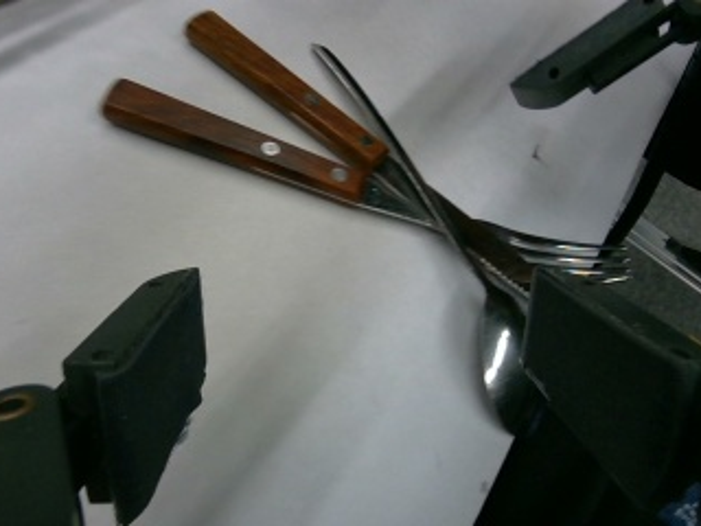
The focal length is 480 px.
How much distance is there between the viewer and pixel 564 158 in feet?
0.757

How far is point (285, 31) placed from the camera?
0.215 metres

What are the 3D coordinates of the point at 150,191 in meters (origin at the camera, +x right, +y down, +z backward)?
(-0.070, -0.025, -0.163)

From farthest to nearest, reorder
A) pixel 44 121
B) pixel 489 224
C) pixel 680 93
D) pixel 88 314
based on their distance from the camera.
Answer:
pixel 680 93 > pixel 489 224 > pixel 44 121 > pixel 88 314

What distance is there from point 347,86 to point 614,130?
146mm

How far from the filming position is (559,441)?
0.167m

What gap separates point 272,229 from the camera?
0.170 metres

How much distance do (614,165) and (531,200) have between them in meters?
0.060

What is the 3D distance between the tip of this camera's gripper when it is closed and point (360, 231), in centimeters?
7.0

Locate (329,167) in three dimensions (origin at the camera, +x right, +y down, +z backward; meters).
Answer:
(-0.008, -0.035, -0.176)

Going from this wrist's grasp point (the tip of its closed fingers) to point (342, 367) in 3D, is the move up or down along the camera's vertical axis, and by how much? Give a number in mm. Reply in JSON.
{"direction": "down", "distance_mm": 27}

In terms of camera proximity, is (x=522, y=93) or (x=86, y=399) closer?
(x=86, y=399)

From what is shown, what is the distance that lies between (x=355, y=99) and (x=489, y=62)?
0.088m

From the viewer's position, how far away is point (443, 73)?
0.233 meters

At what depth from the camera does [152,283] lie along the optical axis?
0.293 ft

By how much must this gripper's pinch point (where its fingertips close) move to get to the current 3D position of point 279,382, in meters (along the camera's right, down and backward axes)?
(-0.027, 0.030, -0.034)

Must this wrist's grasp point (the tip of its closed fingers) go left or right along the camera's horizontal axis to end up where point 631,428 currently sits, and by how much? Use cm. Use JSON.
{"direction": "right", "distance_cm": 3.9}

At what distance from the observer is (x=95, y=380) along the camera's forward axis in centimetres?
6.2

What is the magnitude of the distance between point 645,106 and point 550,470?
211mm

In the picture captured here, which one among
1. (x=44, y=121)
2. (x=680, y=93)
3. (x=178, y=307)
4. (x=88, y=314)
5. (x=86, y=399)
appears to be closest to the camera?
(x=86, y=399)

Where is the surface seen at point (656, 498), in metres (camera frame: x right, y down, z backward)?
(0.045, 0.035, -0.072)

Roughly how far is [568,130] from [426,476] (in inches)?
7.16

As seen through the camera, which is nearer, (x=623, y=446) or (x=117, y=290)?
(x=623, y=446)

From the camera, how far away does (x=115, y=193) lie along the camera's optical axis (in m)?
0.159

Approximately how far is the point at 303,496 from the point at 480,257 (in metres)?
0.103

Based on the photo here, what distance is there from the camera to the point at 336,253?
17.4 cm

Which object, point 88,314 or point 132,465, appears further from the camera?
point 88,314
